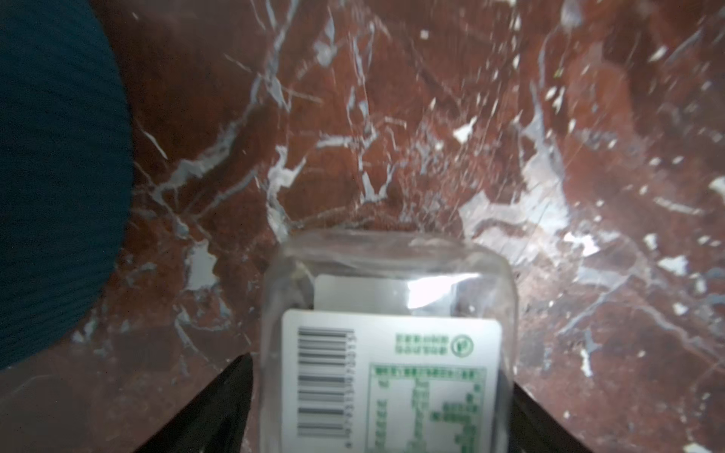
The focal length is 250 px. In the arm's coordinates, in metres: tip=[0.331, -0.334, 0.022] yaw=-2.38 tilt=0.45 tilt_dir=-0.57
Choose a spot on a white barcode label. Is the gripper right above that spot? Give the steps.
White barcode label: at (387, 353)
Spot straight below the gripper: (358, 372)
Error right in the picture ≈ 0.011 m
Error up in the picture ≈ 0.023 m
Picture right, in the arm's axes = (cos(yaw), sin(yaw)) = (cos(-2.38), sin(-2.38)) = (-0.724, -0.690)
Picture up, in the arm's axes = (-sin(yaw), cos(yaw)) = (0.690, -0.724)
Move = error right × picture right + error up × picture up = 0.011 × (-0.724, -0.690) + 0.023 × (0.690, -0.724) = (0.008, -0.024) m
New position = tip + move = (0.331, -0.334) + (0.008, -0.024) = (0.339, -0.358) m
Length of the move = √(0.008² + (-0.024)²) = 0.025 m
Lined up (within 0.02 m)? 0.025 ≥ 0.02, so no
